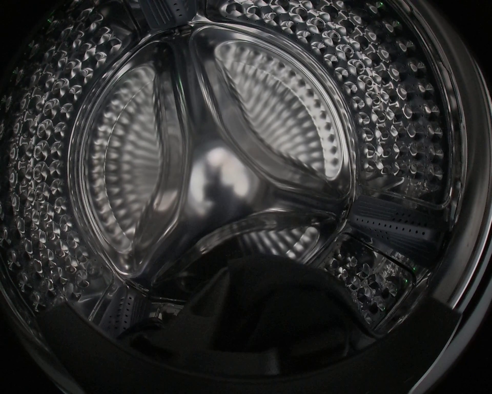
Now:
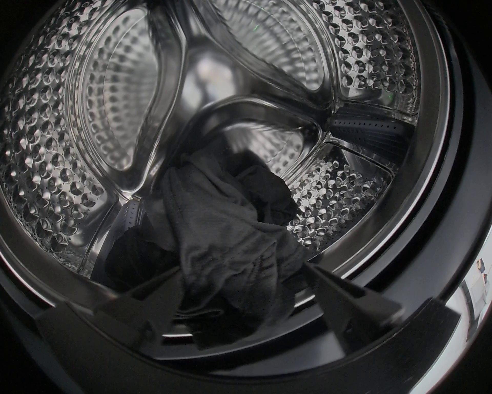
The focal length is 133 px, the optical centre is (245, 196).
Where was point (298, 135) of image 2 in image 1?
[313, 227]
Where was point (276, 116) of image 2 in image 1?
[289, 218]
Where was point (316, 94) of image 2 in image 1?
[333, 181]
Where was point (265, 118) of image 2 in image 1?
[279, 220]
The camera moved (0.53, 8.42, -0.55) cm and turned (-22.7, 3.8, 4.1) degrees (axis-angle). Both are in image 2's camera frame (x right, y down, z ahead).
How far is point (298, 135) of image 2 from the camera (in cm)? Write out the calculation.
Match in image 1: (313, 227)
Lens distortion: too large to triangulate
Depth ≈ 26.0 cm
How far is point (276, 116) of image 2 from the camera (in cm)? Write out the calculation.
Match in image 1: (289, 218)
Lens distortion: too large to triangulate
Depth ≈ 20.6 cm
